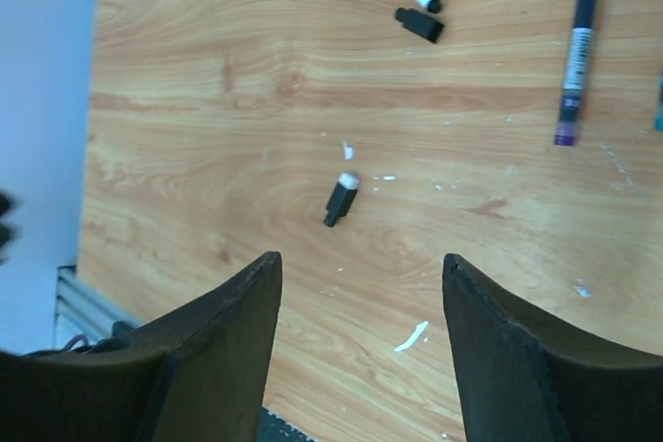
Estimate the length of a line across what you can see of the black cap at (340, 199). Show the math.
Real size: about 4.2 cm
Opposite edges: (329, 225), (352, 174)
Size in pixels = sqrt((352 - 329)^2 + (225 - 174)^2) = 56 px
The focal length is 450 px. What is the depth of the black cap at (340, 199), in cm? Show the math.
Depth = focal length * real size / size in pixels = 450 * 4.2 / 56 = 33.8 cm
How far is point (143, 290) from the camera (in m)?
0.515
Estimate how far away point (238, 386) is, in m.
0.100
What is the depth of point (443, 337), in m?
0.278
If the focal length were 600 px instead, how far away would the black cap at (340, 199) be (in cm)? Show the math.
Depth = focal length * real size / size in pixels = 600 * 4.2 / 56 = 45.0 cm
